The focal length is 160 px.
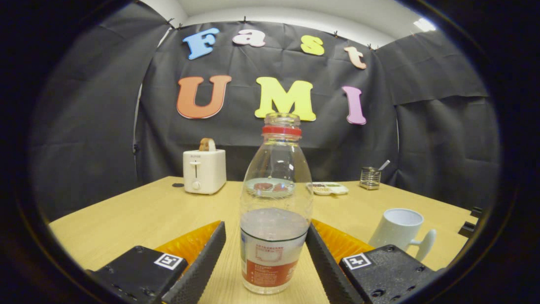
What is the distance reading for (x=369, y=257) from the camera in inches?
2.35

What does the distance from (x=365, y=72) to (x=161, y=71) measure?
1.45 m

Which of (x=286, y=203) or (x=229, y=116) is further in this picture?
(x=229, y=116)

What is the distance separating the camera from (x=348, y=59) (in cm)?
94.8

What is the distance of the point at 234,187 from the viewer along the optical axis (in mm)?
631

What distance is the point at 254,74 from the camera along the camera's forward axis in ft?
2.78

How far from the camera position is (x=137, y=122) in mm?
716

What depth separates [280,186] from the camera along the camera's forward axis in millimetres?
110

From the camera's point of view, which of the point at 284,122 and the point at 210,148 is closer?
the point at 284,122

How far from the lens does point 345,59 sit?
94.6cm

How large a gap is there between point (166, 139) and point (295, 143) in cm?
86.3

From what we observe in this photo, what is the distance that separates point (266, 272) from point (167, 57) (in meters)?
1.28

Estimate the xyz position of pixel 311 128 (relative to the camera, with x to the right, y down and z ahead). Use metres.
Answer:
(0.229, -0.149, 0.861)

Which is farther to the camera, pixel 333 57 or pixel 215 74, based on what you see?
pixel 333 57

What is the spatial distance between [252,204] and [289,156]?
4.9 centimetres

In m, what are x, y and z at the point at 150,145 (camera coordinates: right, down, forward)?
(-0.692, -0.057, 0.752)

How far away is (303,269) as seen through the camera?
0.17 meters

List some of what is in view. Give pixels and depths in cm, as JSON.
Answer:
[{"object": "bench", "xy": [142, 214], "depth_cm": 27.2}, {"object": "uncapped bottle", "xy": [274, 209], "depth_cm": 10.8}]
